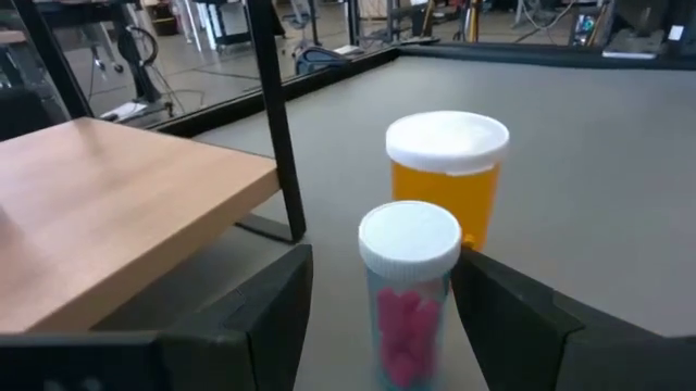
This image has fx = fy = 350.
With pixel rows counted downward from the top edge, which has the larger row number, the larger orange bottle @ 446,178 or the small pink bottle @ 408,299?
the small pink bottle
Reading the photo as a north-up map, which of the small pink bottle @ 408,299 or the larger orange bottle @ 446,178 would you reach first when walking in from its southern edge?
the small pink bottle
